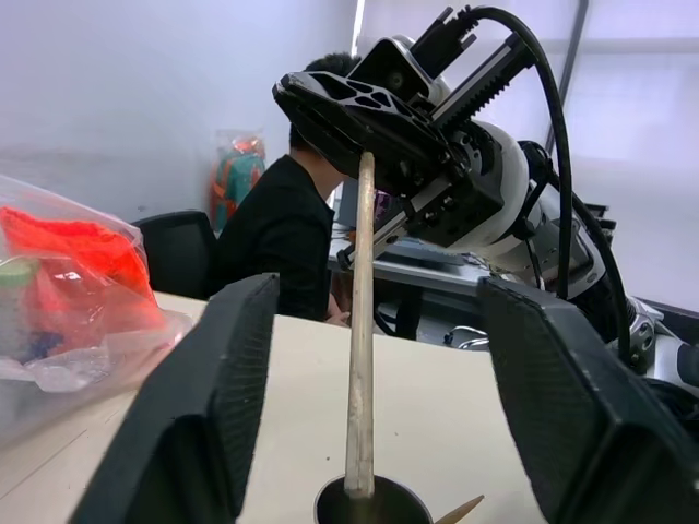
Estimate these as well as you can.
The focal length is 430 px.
- Quick check: how far is the point at 495,223 from the point at 312,239 in centimetres?
= 70.4
- Is the point at 571,368 further back in the scene than the point at 505,84?
= no
- Would you say the point at 495,223 or the point at 339,153 is farther from the camera?
= point at 495,223
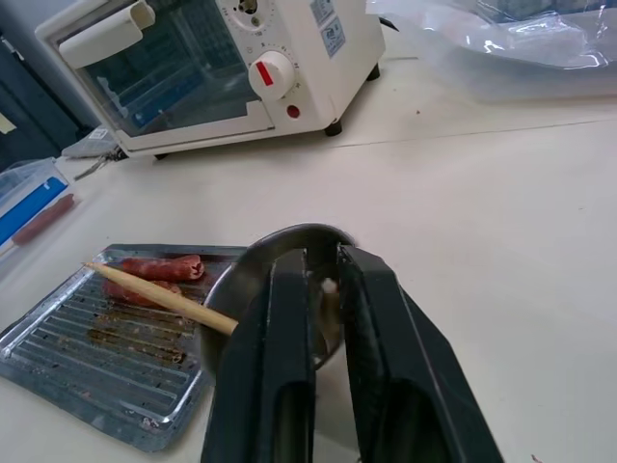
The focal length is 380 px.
- Quick check: how far is the point at 269,47 from the point at 354,404 in centimetres?
= 30.8
- Is the point at 461,156 further back in the scene than the point at 49,42?
= no
- Would you say the point at 435,106 or the point at 354,404 is farther from the camera?
= point at 435,106
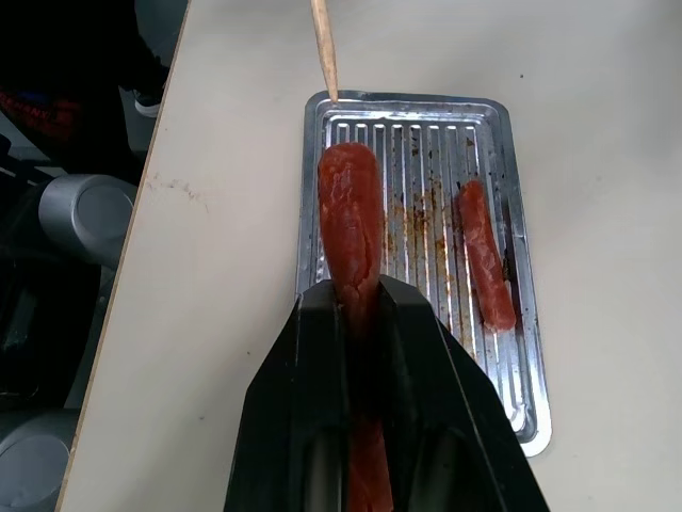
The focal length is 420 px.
- Quick check: how far is the sausage seen at 352,228 from the point at 180,468 in centimetres?
= 22.0
- Is the sausage seen at 352,228 further back in the scene than the point at 477,102?
= no
- Would you say the point at 85,179 or the point at 482,114 is farther from the camera?
= point at 85,179
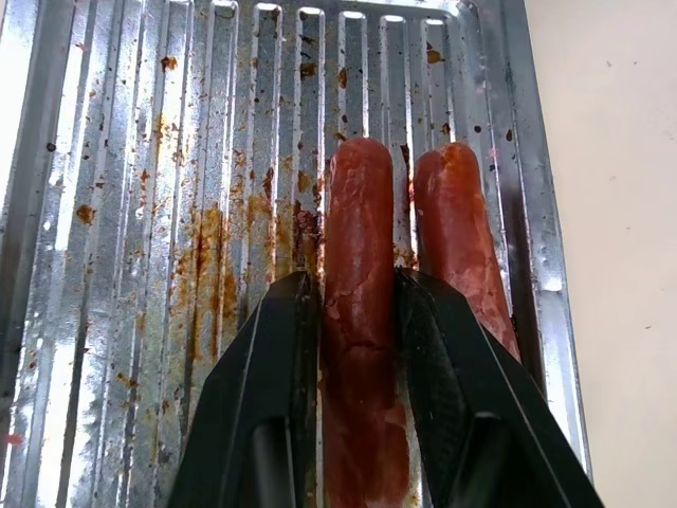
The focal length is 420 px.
- Quick check: how far is the sausage seen at 360,308 from the point at 592,217 in centimetres?
= 8.6
- Is the point at 336,84 further back in the scene than the sausage seen at 360,308?
= yes
- Would you say the point at 141,374 or the point at 592,217 is farther from the camera?
= point at 592,217
